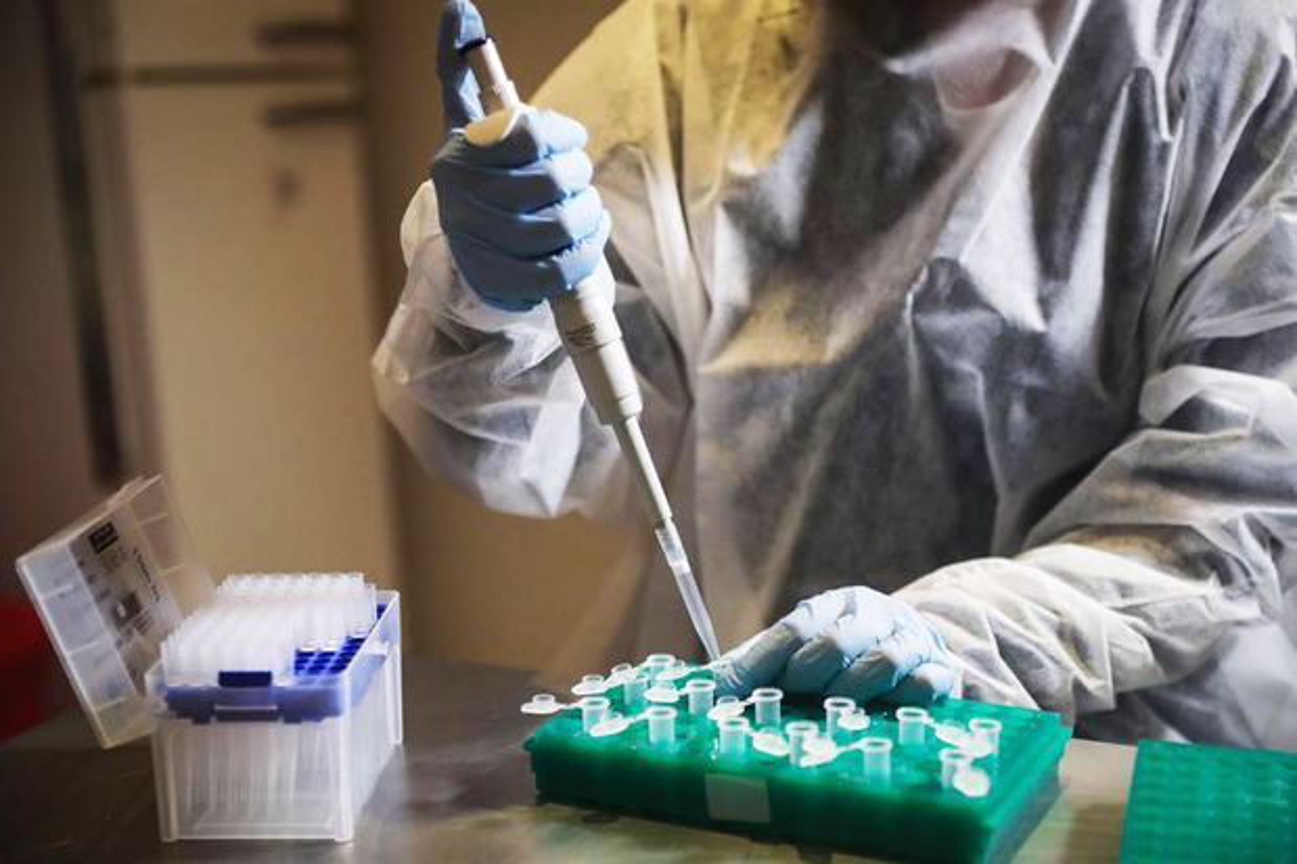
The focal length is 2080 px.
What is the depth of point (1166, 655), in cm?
103.9
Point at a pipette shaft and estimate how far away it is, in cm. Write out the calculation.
Pixel: (599, 352)
Endpoints: (478, 42), (716, 657)
Size in the image = sqrt((716 - 478)**2 + (657 - 42)**2) = 659 px
True size ~ 29.4 cm
Depth = focal length * true size / size in the image = 2080 * 29.4 / 659 = 92.8 cm
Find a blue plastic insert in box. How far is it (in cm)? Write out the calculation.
Pixel: (293, 697)
Endpoints: (172, 712), (385, 657)
Size in the image = sqrt((385 - 172)**2 + (712 - 657)**2) = 220 px
True size ~ 8.8 cm
Depth = focal length * true size / size in the image = 2080 * 8.8 / 220 = 83.2 cm
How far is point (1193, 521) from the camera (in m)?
1.022
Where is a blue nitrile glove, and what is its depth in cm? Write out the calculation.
Pixel: (846, 651)
Endpoints: (718, 662), (948, 651)
Size in the image = sqrt((948 - 718)**2 + (662 - 651)**2) = 230 px
True size ~ 9.8 cm
Depth = focal length * true size / size in the image = 2080 * 9.8 / 230 = 88.6 cm
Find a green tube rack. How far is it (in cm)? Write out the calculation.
Pixel: (818, 787)
Endpoints: (534, 766), (1057, 791)
Size in the image = sqrt((1057 - 534)**2 + (791 - 766)**2) = 524 px
True size ~ 20.6 cm
Depth = focal length * true size / size in the image = 2080 * 20.6 / 524 = 81.8 cm
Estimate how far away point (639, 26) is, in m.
1.241
